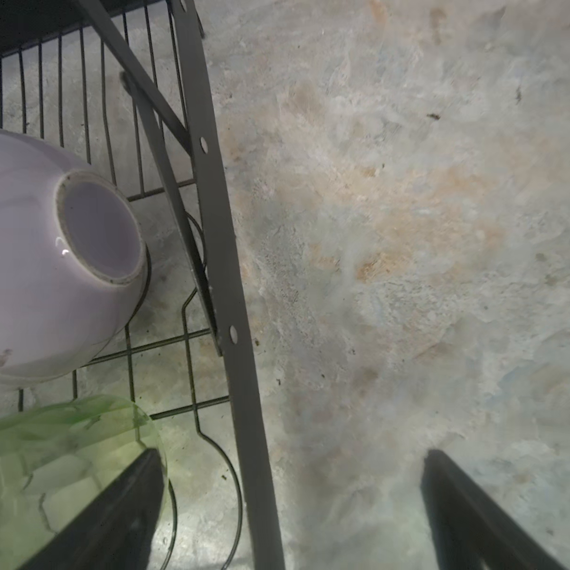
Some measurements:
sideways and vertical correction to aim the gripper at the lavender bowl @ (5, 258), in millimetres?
101 millimetres to the left; 44 millimetres up.

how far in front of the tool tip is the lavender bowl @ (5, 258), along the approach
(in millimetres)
Approximately 46 millimetres.

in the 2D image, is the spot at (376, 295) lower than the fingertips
No.

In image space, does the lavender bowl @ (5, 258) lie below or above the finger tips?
Above.

